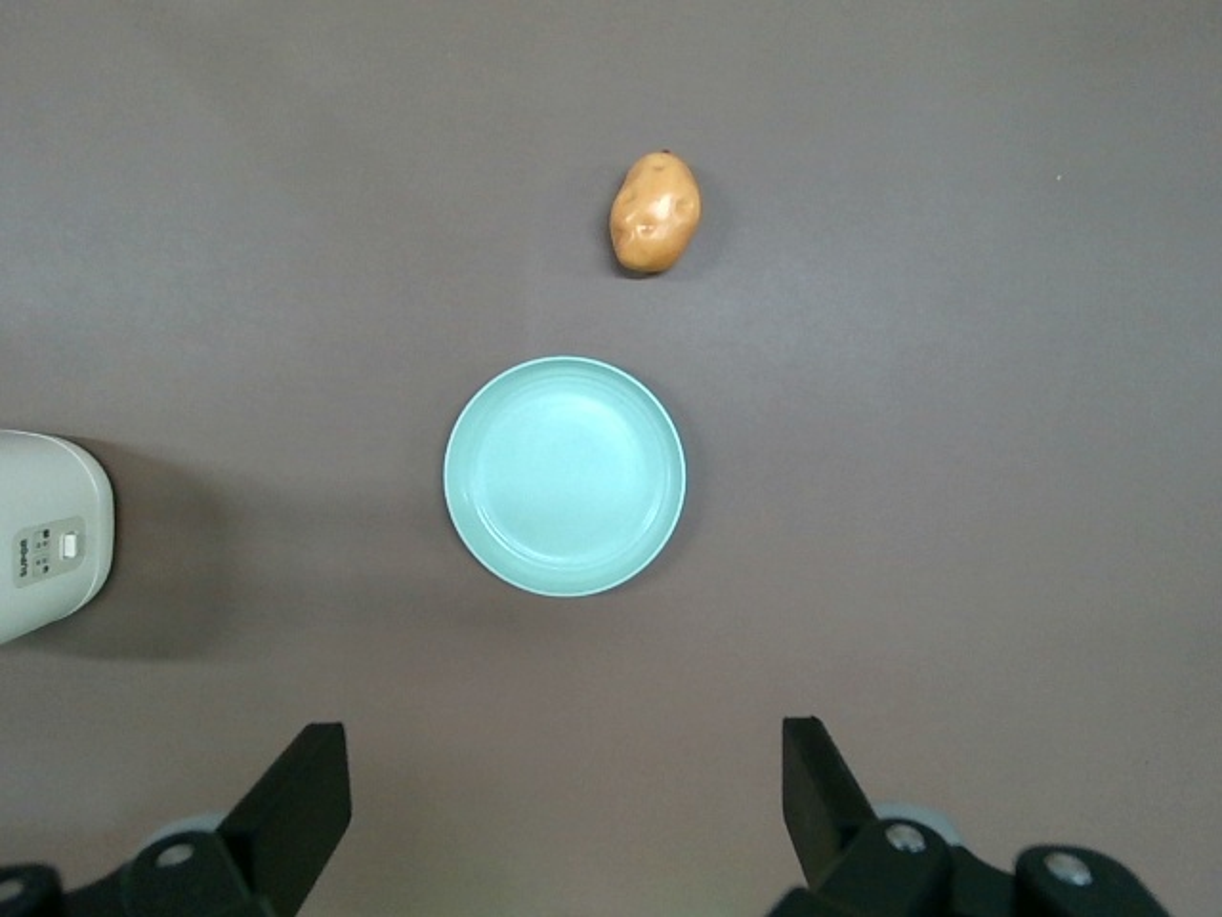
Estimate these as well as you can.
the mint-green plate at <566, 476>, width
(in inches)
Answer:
roughly 7.8 inches
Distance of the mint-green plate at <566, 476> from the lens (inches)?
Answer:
roughly 24.4 inches
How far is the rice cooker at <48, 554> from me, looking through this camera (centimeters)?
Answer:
roughly 54.5 centimeters
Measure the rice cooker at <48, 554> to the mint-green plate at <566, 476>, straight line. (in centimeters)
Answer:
roughly 39.3 centimeters
